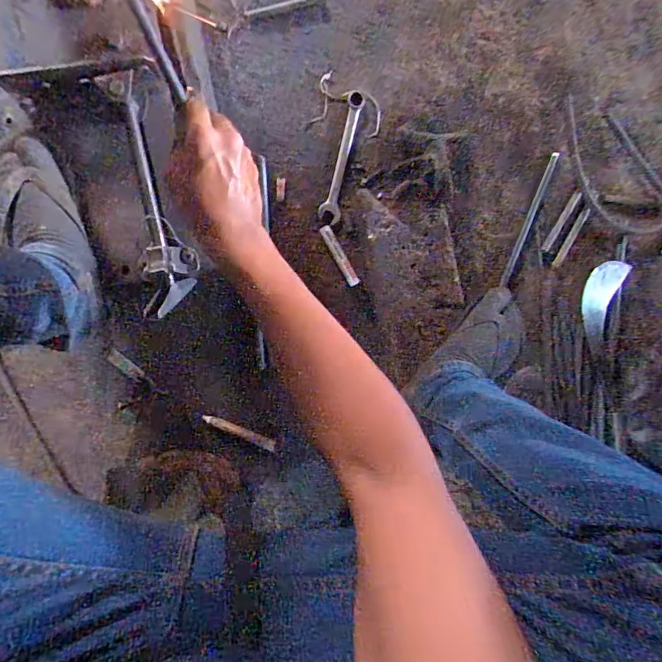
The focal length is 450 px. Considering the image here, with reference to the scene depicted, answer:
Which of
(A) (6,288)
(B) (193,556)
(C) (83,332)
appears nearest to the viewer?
(B) (193,556)

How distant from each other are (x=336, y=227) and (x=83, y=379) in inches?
17.60

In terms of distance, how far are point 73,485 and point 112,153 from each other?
0.48 meters

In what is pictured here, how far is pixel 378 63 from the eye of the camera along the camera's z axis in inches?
27.62

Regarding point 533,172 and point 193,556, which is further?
point 533,172

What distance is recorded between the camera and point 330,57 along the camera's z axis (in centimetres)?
67.6

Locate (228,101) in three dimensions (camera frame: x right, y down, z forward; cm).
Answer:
(-15.1, -33.8, 66.7)

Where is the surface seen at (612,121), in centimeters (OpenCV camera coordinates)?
(47.0, -35.0, 75.6)

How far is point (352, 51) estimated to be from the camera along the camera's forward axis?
0.69 metres

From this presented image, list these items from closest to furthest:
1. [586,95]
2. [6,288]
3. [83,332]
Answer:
1. [6,288]
2. [83,332]
3. [586,95]

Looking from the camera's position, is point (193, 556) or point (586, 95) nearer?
point (193, 556)

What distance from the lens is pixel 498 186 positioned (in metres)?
0.73

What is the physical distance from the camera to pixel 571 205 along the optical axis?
0.76 meters

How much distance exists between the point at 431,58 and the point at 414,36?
0.138 ft

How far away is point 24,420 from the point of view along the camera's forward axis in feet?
2.22

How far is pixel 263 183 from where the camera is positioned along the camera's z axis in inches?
26.66

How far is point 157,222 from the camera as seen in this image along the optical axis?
56.9 cm

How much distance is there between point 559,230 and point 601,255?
0.09m

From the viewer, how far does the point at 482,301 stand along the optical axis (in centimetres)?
67.3

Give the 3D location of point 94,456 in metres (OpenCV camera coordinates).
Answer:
(-0.358, 0.190, 0.687)

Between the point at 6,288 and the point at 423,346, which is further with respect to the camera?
the point at 423,346

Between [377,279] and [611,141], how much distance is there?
46.9cm

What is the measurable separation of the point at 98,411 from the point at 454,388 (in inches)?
20.58
